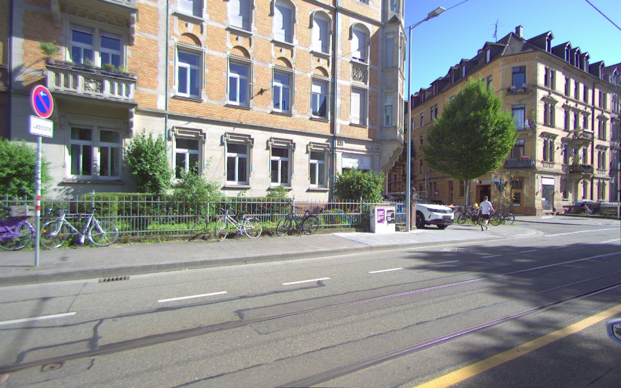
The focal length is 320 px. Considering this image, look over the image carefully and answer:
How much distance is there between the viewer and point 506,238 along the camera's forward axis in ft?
40.2

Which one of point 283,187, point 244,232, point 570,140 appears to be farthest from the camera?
point 570,140

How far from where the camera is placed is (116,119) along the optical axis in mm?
13761

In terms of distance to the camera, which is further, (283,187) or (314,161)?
(314,161)

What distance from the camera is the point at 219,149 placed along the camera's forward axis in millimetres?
16120

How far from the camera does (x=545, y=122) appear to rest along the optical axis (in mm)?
32516

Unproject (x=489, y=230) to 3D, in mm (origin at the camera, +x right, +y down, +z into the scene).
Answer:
(8313, 1525, 14952)

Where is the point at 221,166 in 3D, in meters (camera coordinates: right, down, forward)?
(-4.65, -1.46, 16.22)

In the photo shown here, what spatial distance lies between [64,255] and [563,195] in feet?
143

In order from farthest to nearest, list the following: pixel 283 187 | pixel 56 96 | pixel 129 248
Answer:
pixel 283 187 → pixel 56 96 → pixel 129 248

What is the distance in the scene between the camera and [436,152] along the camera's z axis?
846 inches

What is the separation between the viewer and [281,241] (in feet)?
31.7

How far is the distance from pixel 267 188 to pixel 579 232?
49.4ft

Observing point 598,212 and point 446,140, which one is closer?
point 446,140

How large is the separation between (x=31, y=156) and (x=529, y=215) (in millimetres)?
32719

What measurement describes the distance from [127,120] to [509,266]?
47.9 feet

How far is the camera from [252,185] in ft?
55.9

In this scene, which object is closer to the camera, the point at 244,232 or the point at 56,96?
the point at 244,232

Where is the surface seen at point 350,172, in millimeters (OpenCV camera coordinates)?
(1971, -1180, 16728)

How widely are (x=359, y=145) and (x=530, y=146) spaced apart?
21639 mm

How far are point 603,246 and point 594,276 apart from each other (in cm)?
533

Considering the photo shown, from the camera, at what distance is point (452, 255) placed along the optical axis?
26.9 ft

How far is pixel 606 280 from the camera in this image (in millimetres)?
5934
